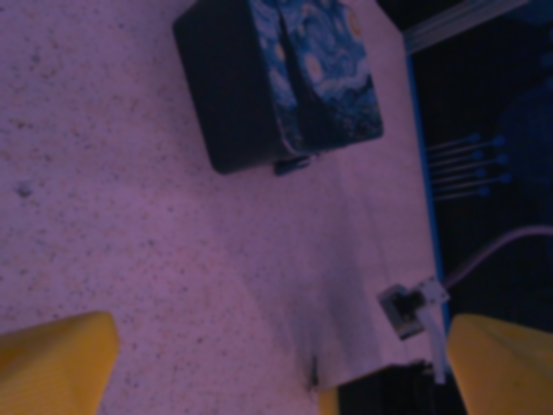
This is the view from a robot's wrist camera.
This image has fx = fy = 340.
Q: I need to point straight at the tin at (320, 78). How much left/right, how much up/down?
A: Before approaching the tin at (320, 78), the arm must first move 2.8 cm right and 4.4 cm up.
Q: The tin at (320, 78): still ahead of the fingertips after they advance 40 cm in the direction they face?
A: no
